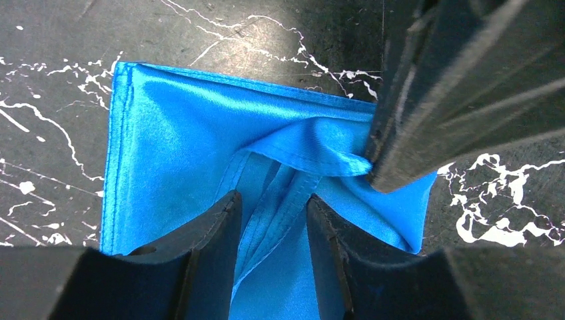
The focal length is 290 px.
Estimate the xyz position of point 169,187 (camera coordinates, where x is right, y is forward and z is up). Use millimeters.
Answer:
(-55, 146, -12)

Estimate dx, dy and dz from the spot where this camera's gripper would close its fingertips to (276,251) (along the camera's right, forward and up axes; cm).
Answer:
(0.2, 0.9, -3.1)

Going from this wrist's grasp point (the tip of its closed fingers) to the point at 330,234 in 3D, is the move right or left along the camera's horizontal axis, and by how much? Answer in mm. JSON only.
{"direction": "right", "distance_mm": 19}

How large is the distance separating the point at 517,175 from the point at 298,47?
15.2 centimetres

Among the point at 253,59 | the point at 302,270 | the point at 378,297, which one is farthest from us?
the point at 302,270

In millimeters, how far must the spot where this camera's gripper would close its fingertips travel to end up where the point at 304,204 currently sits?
17

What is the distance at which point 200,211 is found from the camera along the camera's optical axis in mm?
151

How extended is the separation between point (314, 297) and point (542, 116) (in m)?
0.14

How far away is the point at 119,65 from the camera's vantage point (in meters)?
0.13

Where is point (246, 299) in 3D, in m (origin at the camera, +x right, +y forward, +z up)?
(-0.018, 0.163, -0.077)

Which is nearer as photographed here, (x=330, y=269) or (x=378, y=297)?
(x=378, y=297)

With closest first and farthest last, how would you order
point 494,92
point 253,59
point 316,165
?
1. point 494,92
2. point 316,165
3. point 253,59

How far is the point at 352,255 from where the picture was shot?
0.227 feet

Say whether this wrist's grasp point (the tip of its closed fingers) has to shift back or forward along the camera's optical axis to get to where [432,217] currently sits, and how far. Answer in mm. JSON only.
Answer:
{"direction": "forward", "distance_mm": 22}

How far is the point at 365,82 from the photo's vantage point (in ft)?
0.49

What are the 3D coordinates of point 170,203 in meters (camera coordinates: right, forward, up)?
(-0.055, 0.148, -0.021)

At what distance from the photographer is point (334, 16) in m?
0.14

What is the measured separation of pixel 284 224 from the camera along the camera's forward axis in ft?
0.50

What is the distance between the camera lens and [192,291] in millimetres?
64

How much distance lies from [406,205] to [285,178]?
64 mm

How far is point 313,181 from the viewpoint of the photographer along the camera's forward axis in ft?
0.48

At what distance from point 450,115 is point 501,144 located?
0.02 meters

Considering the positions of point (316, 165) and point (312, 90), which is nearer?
point (316, 165)

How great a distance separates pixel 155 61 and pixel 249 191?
0.08 m

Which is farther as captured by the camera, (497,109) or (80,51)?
(80,51)

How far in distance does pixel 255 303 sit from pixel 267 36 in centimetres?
14.4

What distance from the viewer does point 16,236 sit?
5.81 inches
